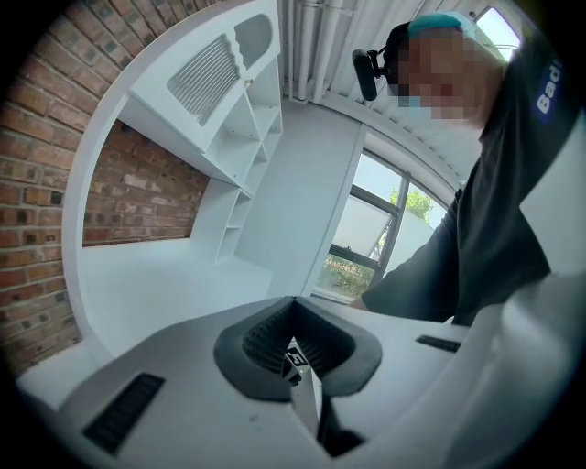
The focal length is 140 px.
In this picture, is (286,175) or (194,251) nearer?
(194,251)

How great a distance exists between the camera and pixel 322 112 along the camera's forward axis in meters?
1.384

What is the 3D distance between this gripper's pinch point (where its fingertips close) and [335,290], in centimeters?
203.9

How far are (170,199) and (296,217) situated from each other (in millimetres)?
1082

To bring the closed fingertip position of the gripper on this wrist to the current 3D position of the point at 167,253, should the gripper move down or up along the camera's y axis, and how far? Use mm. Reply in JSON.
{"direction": "down", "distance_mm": 61}

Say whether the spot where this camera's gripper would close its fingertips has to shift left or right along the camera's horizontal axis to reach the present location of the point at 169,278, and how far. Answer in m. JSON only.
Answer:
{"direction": "left", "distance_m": 0.526}

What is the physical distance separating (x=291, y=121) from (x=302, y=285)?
1901 mm

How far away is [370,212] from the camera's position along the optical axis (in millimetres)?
1791

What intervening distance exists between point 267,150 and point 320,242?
3.328 ft

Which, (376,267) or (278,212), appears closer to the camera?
(278,212)

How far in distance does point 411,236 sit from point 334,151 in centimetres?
174.3

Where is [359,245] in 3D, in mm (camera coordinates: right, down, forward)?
(930, 189, 1825)

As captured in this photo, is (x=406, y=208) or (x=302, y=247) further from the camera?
(x=406, y=208)

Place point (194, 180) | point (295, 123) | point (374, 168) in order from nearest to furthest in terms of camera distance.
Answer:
point (194, 180)
point (295, 123)
point (374, 168)

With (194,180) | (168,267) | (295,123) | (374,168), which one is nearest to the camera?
(168,267)

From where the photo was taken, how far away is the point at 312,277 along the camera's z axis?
1.444m

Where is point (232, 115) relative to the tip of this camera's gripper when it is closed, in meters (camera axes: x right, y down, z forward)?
(-0.326, -0.659, 0.452)

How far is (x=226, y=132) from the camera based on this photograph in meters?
0.715

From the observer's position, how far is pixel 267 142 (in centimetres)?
104.5

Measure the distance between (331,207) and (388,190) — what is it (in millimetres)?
1085

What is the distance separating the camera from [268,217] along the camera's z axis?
1416 millimetres

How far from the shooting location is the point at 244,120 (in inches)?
23.29

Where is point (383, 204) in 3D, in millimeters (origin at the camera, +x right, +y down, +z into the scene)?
(1243, -372, 1693)

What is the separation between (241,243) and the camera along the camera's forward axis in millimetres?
1420

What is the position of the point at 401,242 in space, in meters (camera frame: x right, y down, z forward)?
(1.639, 0.162, 1.775)

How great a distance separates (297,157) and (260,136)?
74.0cm

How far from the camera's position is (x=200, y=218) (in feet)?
2.531
